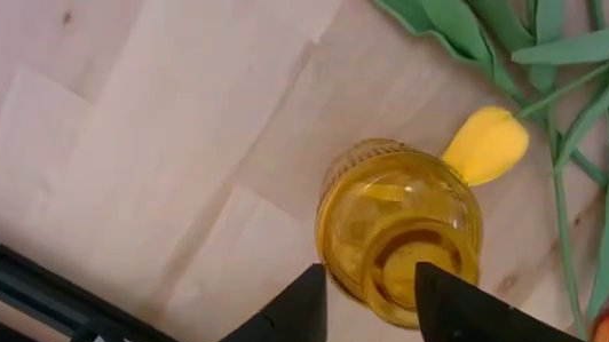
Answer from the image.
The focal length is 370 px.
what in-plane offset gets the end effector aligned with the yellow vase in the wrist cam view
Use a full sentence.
The in-plane displacement between the gripper axis and the yellow vase amounts to 0.009 m to the right and 0.013 m up.
